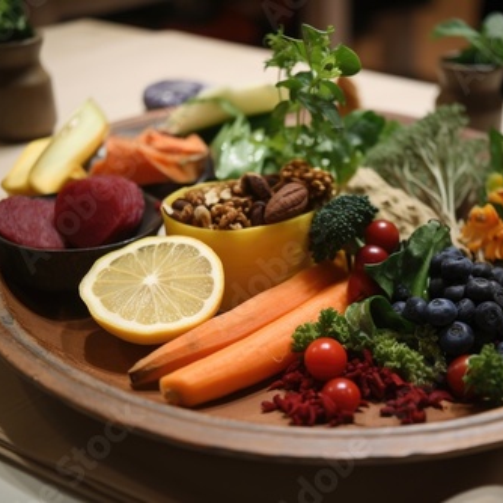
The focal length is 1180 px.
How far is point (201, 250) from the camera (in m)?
0.717
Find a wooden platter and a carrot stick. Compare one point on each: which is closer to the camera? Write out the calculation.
Wooden platter: pixel (250, 431), depth: about 59.0 cm
Carrot stick: pixel (237, 323), depth: about 69.9 cm
Comparison: 59.0 < 69.9
Closer to the camera: wooden platter
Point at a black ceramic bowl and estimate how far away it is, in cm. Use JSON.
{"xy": [62, 259], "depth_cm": 72.8}
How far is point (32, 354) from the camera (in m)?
0.638
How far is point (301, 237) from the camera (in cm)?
75.5
